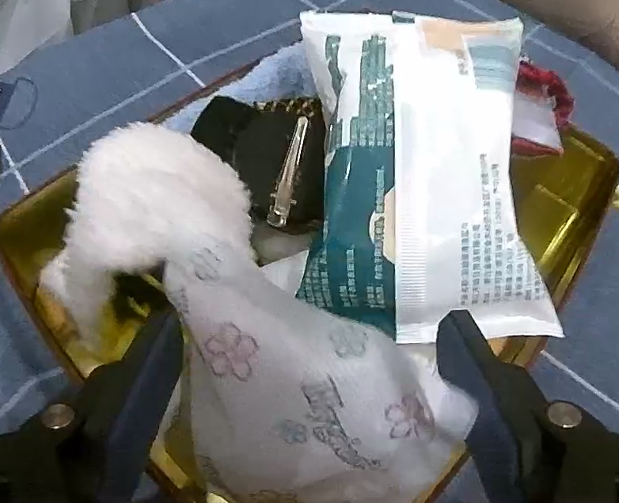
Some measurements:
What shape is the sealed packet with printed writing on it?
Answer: It is roughly rectangular, with flat sealed edges at its two ends.
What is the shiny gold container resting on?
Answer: It is resting on a blue fabric with a pattern of white lines.
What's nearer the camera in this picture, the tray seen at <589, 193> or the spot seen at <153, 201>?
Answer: The spot seen at <153, 201>
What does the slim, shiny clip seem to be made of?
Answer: Shiny metal
